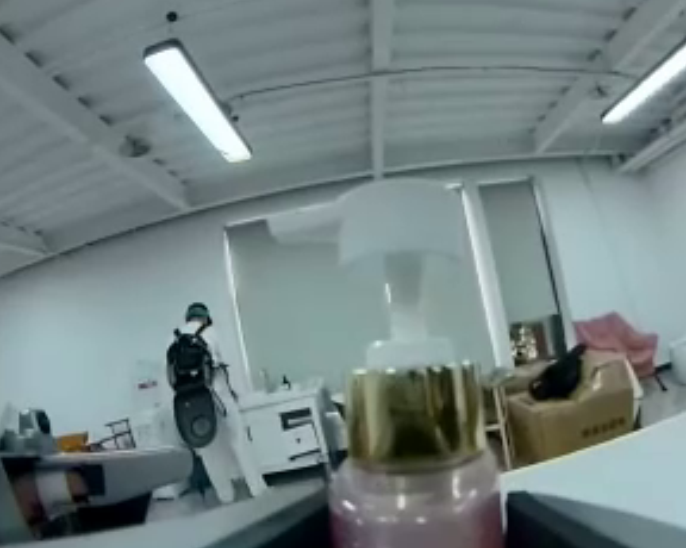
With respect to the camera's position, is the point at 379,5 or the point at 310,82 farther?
the point at 310,82

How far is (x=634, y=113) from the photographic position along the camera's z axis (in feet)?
9.65

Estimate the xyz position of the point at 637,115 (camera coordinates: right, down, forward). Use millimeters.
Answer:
(3111, -1879, 2984)

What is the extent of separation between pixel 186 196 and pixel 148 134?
1065 mm

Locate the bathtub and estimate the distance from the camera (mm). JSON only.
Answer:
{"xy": [660, 463], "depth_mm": 889}

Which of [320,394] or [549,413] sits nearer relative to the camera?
[549,413]

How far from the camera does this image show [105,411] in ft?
12.09

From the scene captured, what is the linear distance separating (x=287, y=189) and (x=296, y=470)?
112.15 inches

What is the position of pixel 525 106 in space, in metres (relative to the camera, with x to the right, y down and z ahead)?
(1.648, -1.651, 2.985)

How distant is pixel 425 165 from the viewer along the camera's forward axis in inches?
143.12

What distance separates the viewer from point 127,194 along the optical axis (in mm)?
3557

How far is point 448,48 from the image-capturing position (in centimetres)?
228.2

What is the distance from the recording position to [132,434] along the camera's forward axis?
10.743 feet

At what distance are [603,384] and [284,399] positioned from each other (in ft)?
8.55

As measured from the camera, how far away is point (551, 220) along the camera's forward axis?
12.034 ft

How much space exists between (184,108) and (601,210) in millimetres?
4317

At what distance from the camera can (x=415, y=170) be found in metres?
3.91

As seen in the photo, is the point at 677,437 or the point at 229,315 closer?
the point at 677,437
